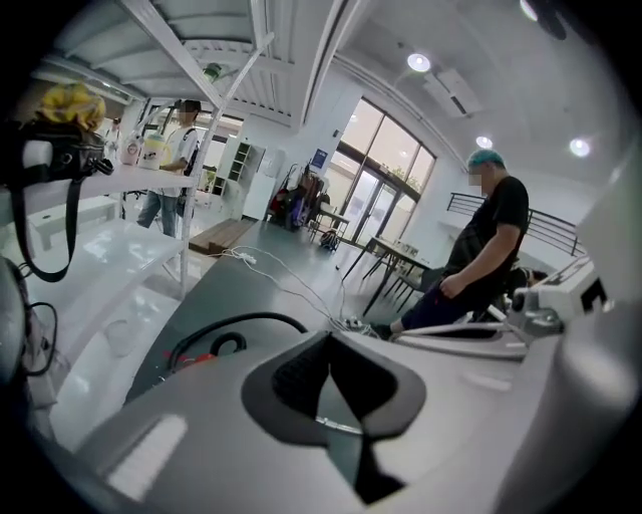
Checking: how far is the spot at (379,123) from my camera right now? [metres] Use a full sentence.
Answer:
The spot at (379,123) is at a depth of 3.74 m.
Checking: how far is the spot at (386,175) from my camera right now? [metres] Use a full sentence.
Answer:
The spot at (386,175) is at a depth of 4.45 m.
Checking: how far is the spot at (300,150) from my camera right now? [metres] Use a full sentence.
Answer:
The spot at (300,150) is at a depth of 3.36 m.
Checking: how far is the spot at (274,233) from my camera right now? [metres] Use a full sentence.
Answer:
The spot at (274,233) is at a depth of 2.86 m.
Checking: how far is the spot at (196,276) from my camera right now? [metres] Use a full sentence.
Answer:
The spot at (196,276) is at a depth of 1.29 m.
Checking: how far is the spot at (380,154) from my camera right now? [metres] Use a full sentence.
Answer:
The spot at (380,154) is at a depth of 4.15 m.
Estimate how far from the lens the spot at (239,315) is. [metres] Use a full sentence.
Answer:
The camera is separated from the spot at (239,315) by 0.87 m.
